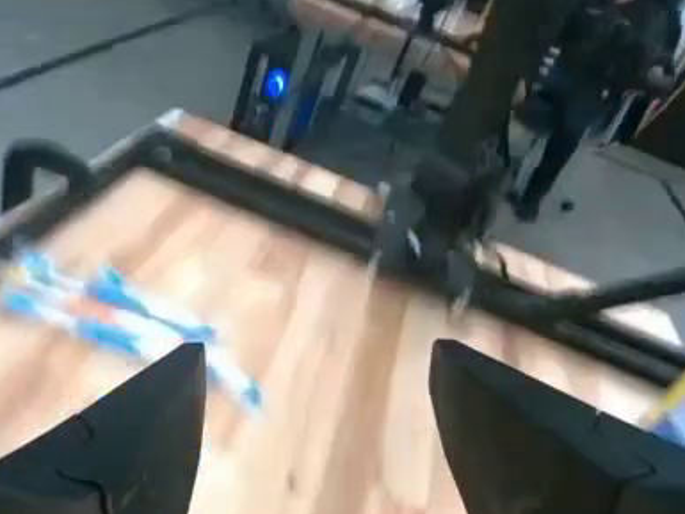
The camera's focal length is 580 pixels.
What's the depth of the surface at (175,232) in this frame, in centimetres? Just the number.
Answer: 60
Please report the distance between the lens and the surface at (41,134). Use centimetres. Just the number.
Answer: 224
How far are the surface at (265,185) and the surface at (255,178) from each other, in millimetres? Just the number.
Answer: 17
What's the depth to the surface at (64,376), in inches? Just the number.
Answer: 16
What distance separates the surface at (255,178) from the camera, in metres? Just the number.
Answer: 0.73
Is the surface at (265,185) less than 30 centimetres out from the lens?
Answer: nope
